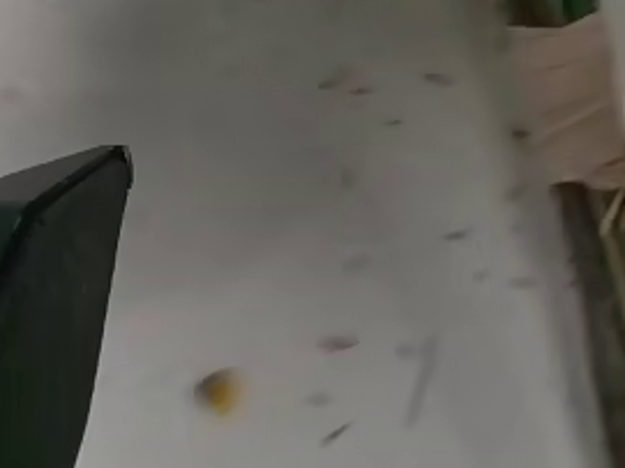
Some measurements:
(1) Give the depth of the spot at (603, 28) relative to the camera. No need to be exact.
Solution: 12cm.
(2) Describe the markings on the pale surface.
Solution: scattered small dark specks and smudges
(3) How far is it from the spot at (139, 47) over to the point located at (573, 97)? No need to be exact.
Solution: 6cm.
(4) hey which is further back, the spot at (520, 386) or the spot at (17, 376)
Solution: The spot at (520, 386).
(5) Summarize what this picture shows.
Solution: A blurry view of a pale, speckled surface with a small yellow and dark spot on it, a dark gripper-like part at the left, and a pinkish-beige material at the upper right.
(6) From this vantage point, how far off is the point located at (573, 97)? No need to be exact.
Solution: 12cm.
